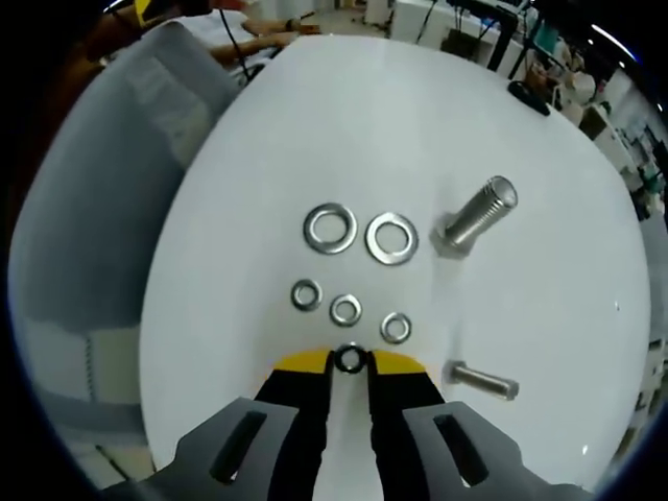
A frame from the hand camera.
> How much is the distance from the small washer at column 352, row 360 to the small bolt at column 482, row 381?
1: 2.9 inches
2: 5.4 inches
1
> what is distance between the surface at column 206, row 112 and the large bolt at column 475, row 216
1: 2.4 inches
2: 5.3 inches
3: 11.6 inches
4: 25.5 inches
3
> the depth at the small bolt at column 482, row 381?
1: 0.7 inches
2: 3.1 inches
3: 1.1 inches
4: 1.9 inches
2
> Estimate depth: the surface at column 492, row 219.
1: 3.7 inches
2: 1.6 inches
3: 2.4 inches
4: 5.6 inches
1
> Work out whether the small washer at column 352, row 360 or the large bolt at column 475, row 216 is the more distant one.
1: the small washer
2: the large bolt
1
> I need to know which is nearer the camera, the surface at column 323, row 125 or the surface at column 253, row 422.
1: the surface at column 323, row 125
2: the surface at column 253, row 422
2
